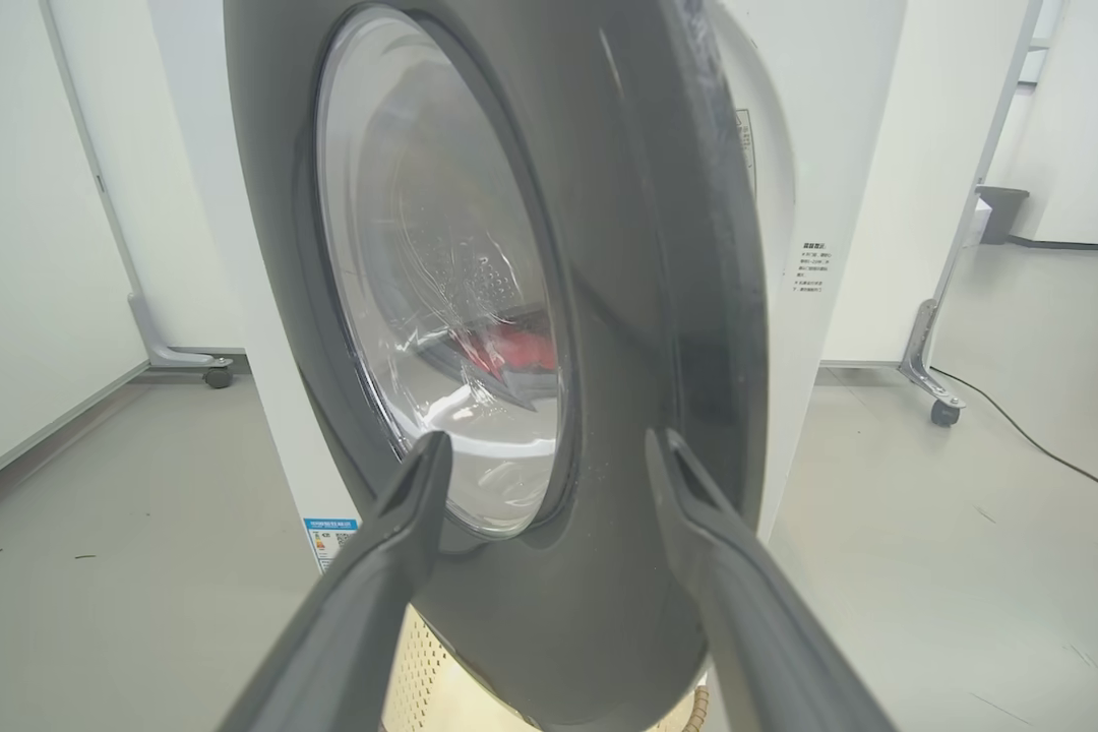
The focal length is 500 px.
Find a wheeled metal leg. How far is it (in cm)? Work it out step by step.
Location: (944, 413)
Endpoints: (915, 322), (941, 425)
Size in the image = sqrt((941 - 915)^2 + (425 - 322)^2) = 106 px
True size: about 22.5 cm
Distance from the camera = focal length * true size / size in the image = 500 * 22.5 / 106 = 106.1 cm
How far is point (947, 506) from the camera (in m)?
0.79
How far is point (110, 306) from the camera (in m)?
1.04
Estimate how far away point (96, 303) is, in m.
1.01
